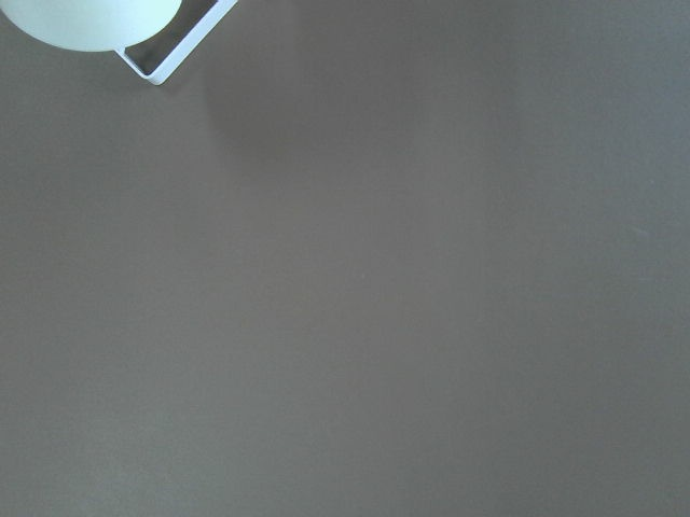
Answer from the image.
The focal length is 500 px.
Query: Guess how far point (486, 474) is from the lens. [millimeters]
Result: Its depth is about 280 mm.
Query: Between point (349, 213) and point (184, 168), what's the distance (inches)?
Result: Best guess: 3.6 in.
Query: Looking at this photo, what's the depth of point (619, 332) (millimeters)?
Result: The depth is 276 mm.
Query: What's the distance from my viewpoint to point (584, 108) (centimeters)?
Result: About 26.7 cm from the camera.
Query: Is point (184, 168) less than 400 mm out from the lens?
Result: yes
